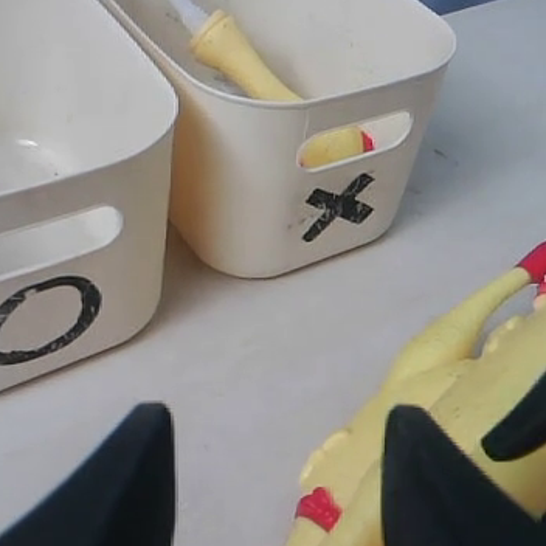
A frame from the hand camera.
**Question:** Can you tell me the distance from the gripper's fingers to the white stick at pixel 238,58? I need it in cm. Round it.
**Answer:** 44

